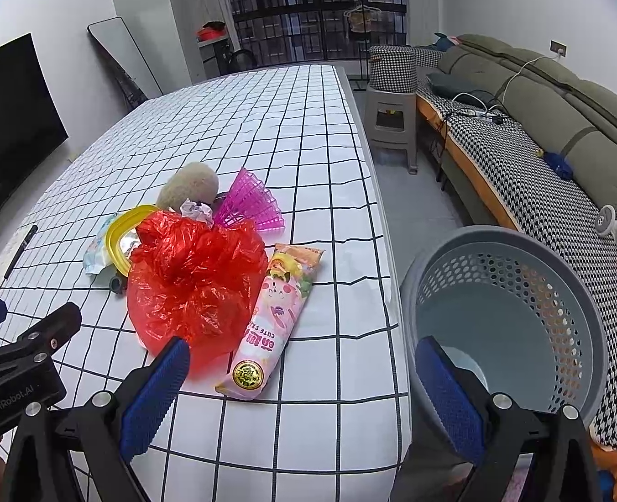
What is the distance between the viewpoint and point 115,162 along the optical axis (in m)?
0.488

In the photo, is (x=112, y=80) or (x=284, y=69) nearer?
(x=284, y=69)

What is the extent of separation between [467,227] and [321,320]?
0.206 m

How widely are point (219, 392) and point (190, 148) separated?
1.402 ft

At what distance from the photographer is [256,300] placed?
0.183 metres

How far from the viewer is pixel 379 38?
9.007 ft

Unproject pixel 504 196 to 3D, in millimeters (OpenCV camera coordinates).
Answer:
(672, -199, 781)

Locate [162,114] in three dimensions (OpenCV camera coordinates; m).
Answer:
(-0.429, -0.415, 0.685)

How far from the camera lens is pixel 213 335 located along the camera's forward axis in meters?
0.160

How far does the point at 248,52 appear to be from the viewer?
2.707m

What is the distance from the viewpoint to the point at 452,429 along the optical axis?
6.9cm

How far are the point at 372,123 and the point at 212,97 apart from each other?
107.9 centimetres

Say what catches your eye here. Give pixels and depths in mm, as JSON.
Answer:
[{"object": "pink snack wrapper", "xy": [276, 318], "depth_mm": 182}, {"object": "grey basket", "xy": [507, 313], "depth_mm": 324}]

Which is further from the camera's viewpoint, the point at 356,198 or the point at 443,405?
the point at 356,198

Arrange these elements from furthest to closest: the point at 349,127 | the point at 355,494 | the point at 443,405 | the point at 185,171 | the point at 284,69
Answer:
the point at 284,69 > the point at 349,127 > the point at 185,171 > the point at 355,494 > the point at 443,405

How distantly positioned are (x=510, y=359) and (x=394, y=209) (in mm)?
1132

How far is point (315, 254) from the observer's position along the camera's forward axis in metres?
0.219

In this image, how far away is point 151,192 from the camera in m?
0.366
